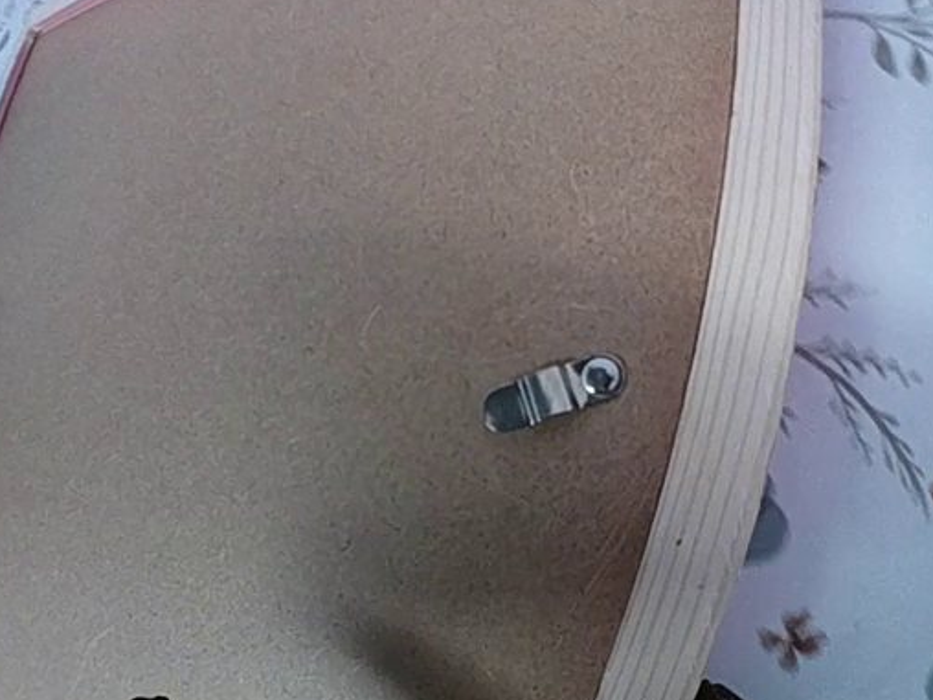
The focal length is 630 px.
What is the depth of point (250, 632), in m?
0.136
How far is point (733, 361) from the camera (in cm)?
8.8
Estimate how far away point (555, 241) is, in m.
0.109
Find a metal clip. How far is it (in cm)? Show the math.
Position in the image: (572, 386)
Opposite edges: (484, 415), (623, 368)
Size in the image = sqrt((623 - 484)^2 + (415 - 368)^2) = 147 px
Physical size ≈ 2.5 cm
Depth = focal length * physical size / size in the image = 630 * 2.5 / 147 = 10.7 cm
